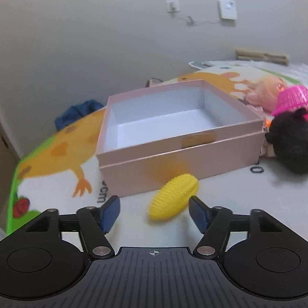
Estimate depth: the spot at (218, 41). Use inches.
39.5 in.

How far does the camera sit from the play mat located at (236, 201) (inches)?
7.0 in.

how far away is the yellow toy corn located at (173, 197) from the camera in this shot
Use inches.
6.5 in.

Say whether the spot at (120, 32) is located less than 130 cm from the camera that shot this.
Yep.

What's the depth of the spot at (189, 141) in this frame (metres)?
0.180 m.

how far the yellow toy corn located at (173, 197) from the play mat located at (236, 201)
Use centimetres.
7.4 cm.

